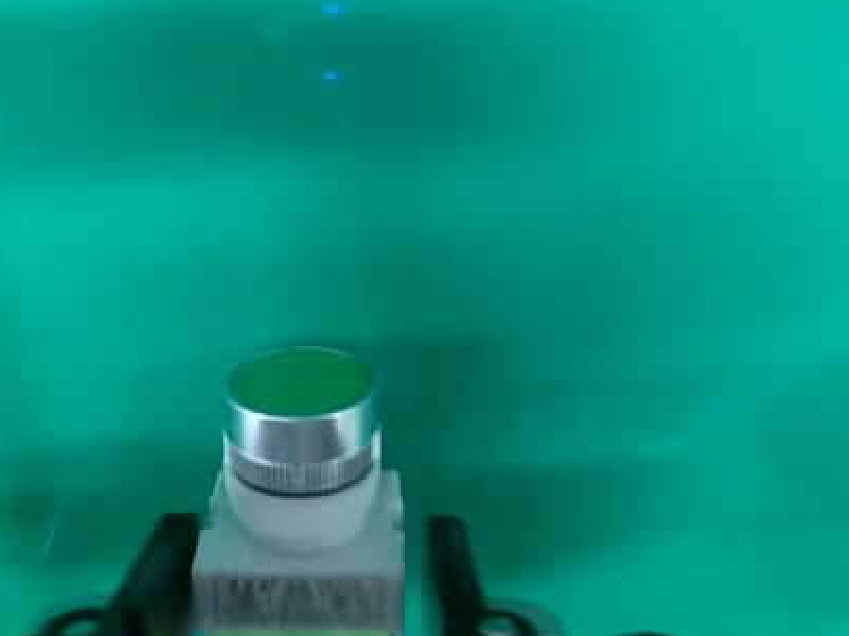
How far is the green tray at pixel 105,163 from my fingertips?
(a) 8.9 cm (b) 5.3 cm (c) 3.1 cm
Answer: a
